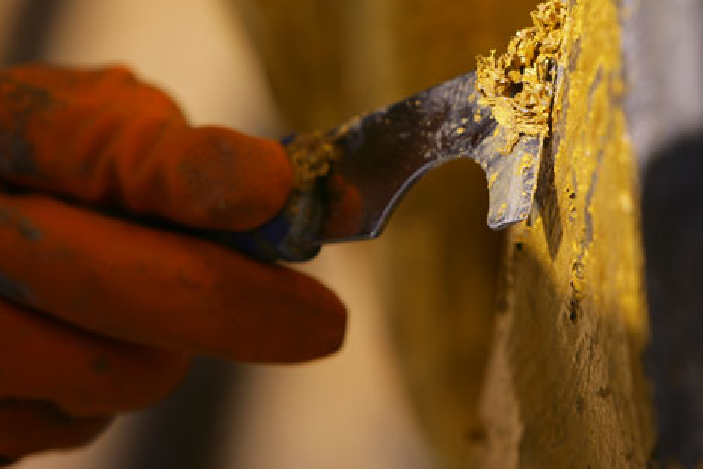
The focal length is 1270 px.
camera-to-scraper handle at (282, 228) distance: 28.9 cm
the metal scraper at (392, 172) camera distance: 27.5 cm
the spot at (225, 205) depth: 27.9 cm
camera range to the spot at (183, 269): 28.8 cm
